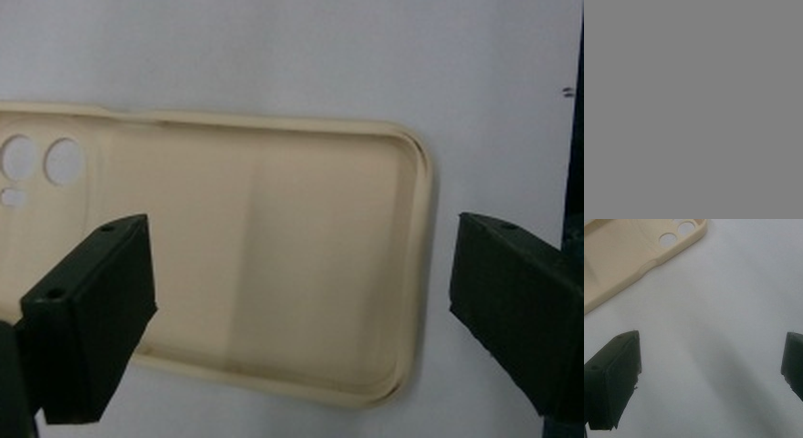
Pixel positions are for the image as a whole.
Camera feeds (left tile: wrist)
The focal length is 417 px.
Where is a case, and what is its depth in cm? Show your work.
Position in the image: (248, 238)
Opposite edges: (170, 366), (198, 113)
Size in pixels = sqrt((198 - 170)^2 + (366 - 113)^2) = 255 px
Physical size ≈ 8.7 cm
Depth = focal length * physical size / size in pixels = 417 * 8.7 / 255 = 14.2 cm
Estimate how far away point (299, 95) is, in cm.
13.8
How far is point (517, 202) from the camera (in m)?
0.12
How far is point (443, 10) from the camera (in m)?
0.13
